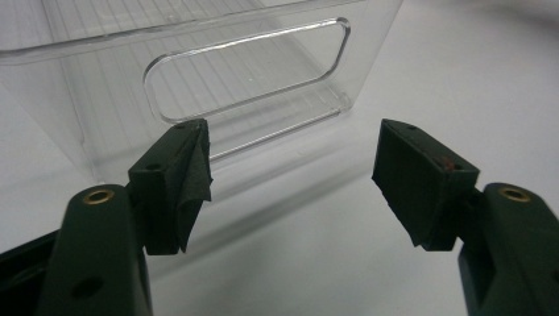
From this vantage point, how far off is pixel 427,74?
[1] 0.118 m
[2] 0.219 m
[2]
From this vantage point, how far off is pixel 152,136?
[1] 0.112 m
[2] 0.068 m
[1]
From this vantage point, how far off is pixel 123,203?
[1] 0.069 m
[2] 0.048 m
[1]
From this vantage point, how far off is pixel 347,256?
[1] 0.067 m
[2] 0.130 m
[2]
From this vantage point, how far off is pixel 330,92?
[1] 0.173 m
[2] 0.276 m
[1]
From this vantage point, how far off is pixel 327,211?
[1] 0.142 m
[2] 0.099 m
[1]
